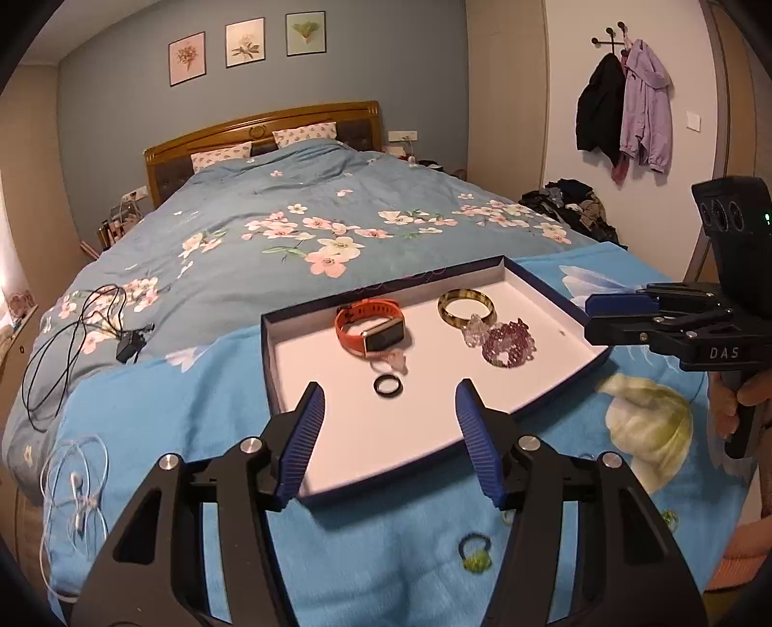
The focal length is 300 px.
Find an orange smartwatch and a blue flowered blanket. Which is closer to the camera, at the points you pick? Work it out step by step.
Orange smartwatch: at (387, 333), depth ≈ 26.5 cm
Blue flowered blanket: at (379, 558), depth ≈ 12.9 cm
Comparison: 12.9 < 26.5
Closer to the camera: blue flowered blanket
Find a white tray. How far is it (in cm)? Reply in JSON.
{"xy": [368, 436], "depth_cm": 20.2}
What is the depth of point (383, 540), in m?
0.139
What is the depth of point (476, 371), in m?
0.249
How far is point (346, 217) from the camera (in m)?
0.830
